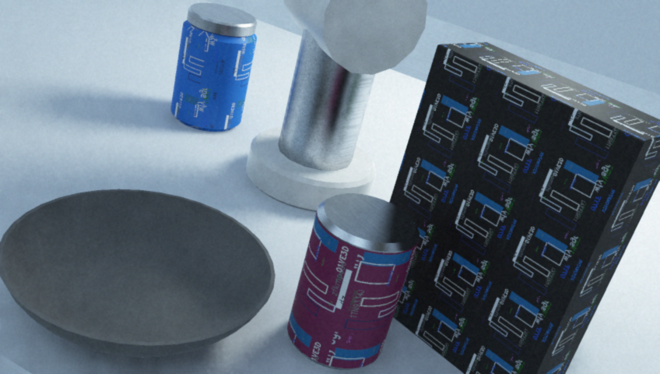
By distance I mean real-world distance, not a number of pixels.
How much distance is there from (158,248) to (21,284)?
0.121 metres

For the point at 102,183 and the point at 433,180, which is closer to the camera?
the point at 433,180

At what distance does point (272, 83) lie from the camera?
40.63 inches

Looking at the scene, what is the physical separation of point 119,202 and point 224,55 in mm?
261

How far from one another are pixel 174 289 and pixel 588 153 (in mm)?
315

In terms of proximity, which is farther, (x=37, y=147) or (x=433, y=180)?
(x=37, y=147)

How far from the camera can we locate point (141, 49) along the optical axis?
1031mm

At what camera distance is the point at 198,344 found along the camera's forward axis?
1.506 feet

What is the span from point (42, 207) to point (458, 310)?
321 millimetres

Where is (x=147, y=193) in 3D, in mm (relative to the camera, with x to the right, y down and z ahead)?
(-150, 5, 599)

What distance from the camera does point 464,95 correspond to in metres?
0.516

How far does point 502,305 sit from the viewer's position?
0.521 m

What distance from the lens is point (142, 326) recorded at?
51.4cm

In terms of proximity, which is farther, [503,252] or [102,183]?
[102,183]

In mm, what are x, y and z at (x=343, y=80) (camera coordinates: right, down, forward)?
(13, -101, 692)

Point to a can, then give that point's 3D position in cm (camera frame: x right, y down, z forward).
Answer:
[351, 280], at (1.4, 6.2, 48.9)

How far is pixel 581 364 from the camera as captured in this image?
23.81 inches

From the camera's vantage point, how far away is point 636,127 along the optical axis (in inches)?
17.84
